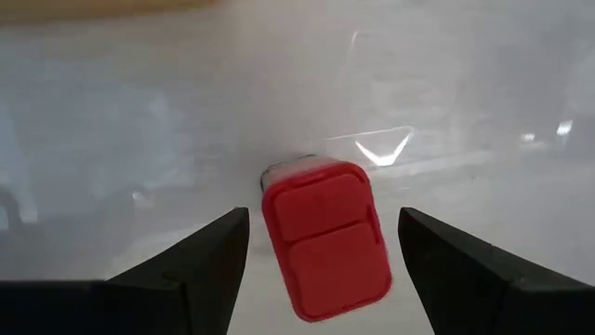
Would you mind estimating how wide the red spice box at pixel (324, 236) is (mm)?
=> 45 mm
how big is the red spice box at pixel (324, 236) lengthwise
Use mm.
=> 63 mm
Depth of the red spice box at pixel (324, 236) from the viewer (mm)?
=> 125 mm
